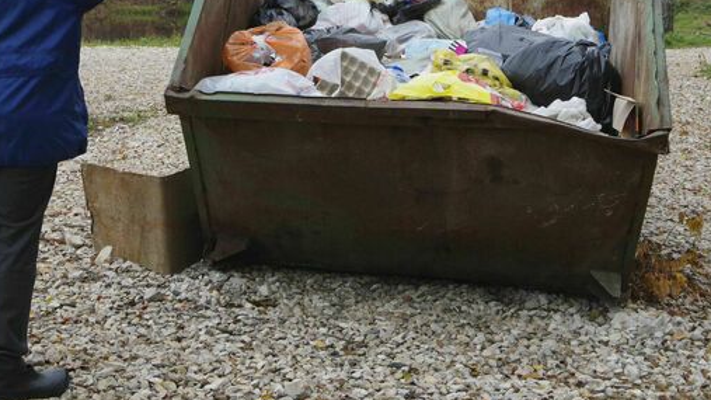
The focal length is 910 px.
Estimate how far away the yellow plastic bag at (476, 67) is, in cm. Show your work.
Edge pixels: (431, 58), (510, 81)
True size ≈ 39.2 cm
Size in pixels = √((510 - 431)² + (81 - 58)²) = 82 px
Depth = focal length × true size / size in pixels = 910 × 39.2 / 82 = 435.0 cm
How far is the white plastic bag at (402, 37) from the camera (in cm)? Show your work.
Edge pixels: (385, 55), (434, 29)
True size ≈ 33.2 cm
Size in pixels = √((434 - 385)² + (55 - 29)²) = 55 px
Depth = focal length × true size / size in pixels = 910 × 33.2 / 55 = 549.3 cm
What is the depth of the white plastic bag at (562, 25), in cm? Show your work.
Edge pixels: (531, 25), (601, 34)
True size ≈ 41.8 cm
Size in pixels = √((601 - 531)² + (34 - 25)²) = 71 px
Depth = focal length × true size / size in pixels = 910 × 41.8 / 71 = 535.7 cm
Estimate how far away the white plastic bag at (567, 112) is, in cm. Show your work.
Edge pixels: (534, 110), (600, 129)
True size ≈ 30.5 cm
Size in pixels = √((600 - 534)² + (129 - 110)²) = 69 px
Depth = focal length × true size / size in pixels = 910 × 30.5 / 69 = 402.2 cm
